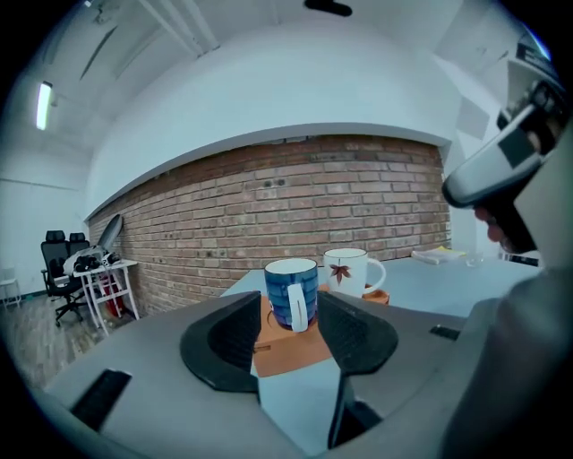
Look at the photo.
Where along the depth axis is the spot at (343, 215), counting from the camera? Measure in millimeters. 628 millimeters.
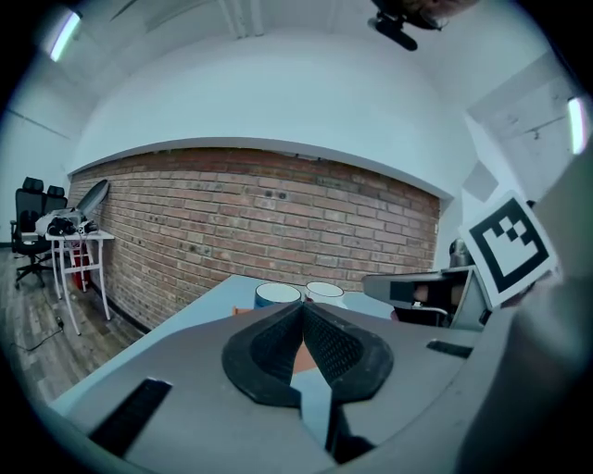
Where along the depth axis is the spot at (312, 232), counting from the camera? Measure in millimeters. 692 millimeters.
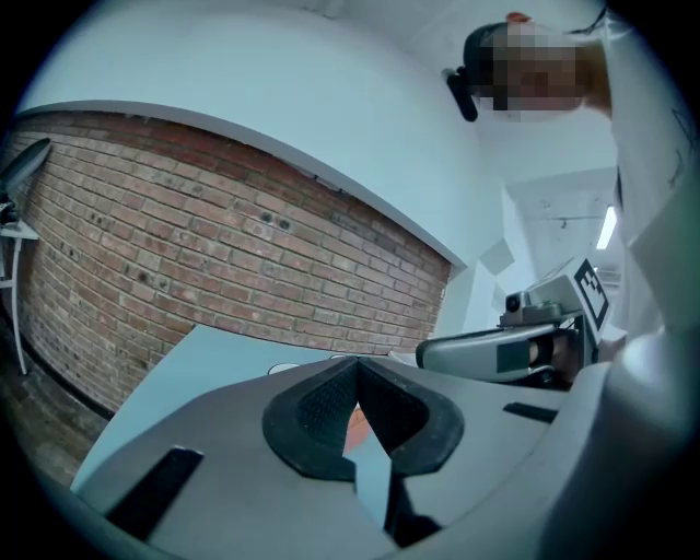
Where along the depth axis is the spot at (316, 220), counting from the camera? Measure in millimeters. 627 millimeters.
